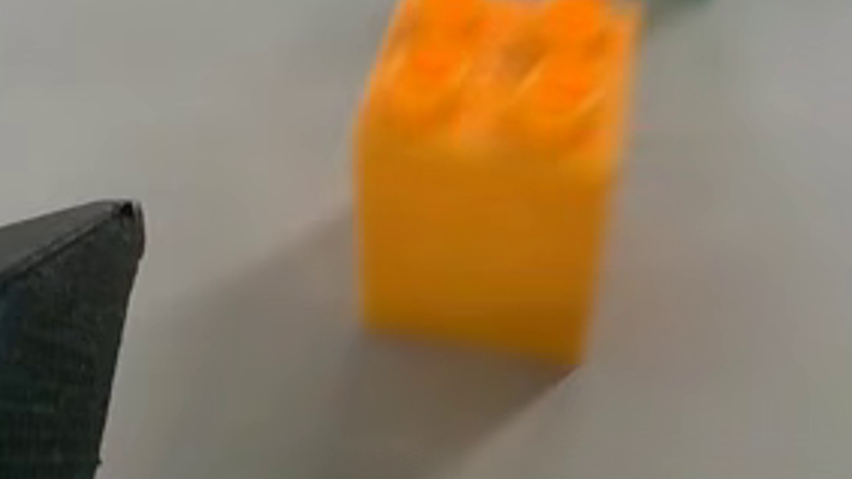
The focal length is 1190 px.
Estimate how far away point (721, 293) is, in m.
0.171
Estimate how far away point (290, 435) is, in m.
0.156
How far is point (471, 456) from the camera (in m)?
0.154
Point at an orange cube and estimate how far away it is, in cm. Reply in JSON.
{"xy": [492, 134], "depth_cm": 14.9}
